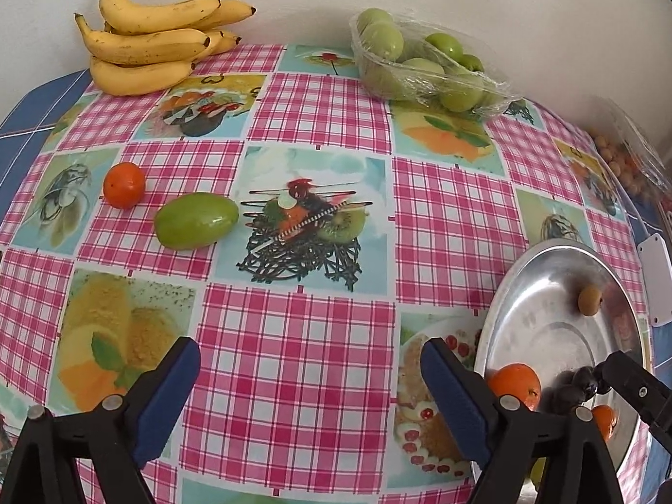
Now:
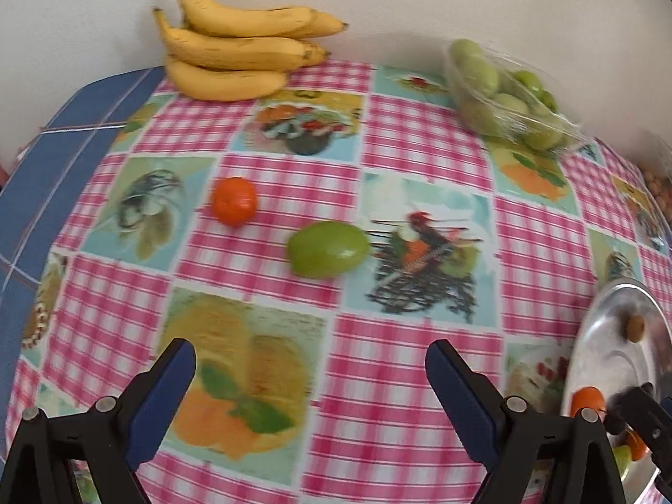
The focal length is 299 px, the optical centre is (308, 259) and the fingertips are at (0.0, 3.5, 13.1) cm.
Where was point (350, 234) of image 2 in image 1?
[212, 203]
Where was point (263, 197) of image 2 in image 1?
[152, 179]
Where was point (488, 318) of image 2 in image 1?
[377, 285]
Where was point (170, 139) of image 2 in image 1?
[88, 135]
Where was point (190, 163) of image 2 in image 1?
[99, 155]
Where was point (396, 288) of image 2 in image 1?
[268, 257]
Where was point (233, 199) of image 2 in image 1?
[119, 182]
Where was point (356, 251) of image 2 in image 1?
[218, 219]
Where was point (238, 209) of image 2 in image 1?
[124, 191]
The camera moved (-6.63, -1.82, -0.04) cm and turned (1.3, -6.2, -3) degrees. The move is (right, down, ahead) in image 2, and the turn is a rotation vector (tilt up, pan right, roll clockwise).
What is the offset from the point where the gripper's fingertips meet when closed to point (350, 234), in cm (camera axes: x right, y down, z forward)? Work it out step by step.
Match in image 1: (212, 203)
Lens distortion: small
Corrected for the turn = (212, 203) rotated by (-1.3, 6.2, 3) degrees = (250, 207)
Parallax in x = 250 - 350 = -100 px
Pixels from centre = 250 - 308 = -58 px
Depth = (focal length * move right - pixels from centre * move ahead) / parallax = (299 * (-6.63) - (-58) * (-0.04)) / (-100) = (-1982.37 - 2.32) / (-100) = -1984.69 / (-100) = 19.8 cm
Right of the camera = (x - centre x) * depth / focal length = (350 - 308) * 19.8 / 299 = 2.8 cm
Down from the camera = (y - centre y) * depth / focal length = (234 - 259) * 19.8 / 299 = -1.7 cm
From the fingertips = (right, down, depth) - fingertips = (2.8, -1.7, 19.8) - (0.0, 3.5, 13.1) = (2.8, -5.2, 6.7) cm
Would the fingertips close on that exact spot? no
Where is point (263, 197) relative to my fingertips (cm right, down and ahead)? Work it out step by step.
Match in image 1: (152, 179)
Lens distortion: too large to triangulate
Estimated depth: about 23.8 cm
Right of the camera: about -3.7 cm
Down from the camera: about -5.1 cm
From the fingertips = (right, down, depth) - fingertips = (-3.7, -5.1, 23.8) - (0.0, 3.5, 13.1) = (-3.7, -8.6, 10.7) cm
Would the fingertips close on that exact spot? no
